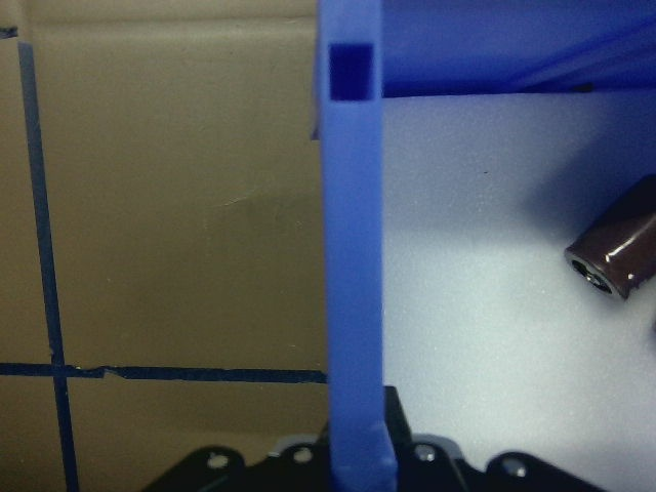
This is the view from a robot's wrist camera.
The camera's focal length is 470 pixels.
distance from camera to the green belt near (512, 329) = Can't see any green belt
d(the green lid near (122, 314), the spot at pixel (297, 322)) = Not in this picture
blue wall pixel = (353, 256)
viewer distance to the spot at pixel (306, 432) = 34.4cm
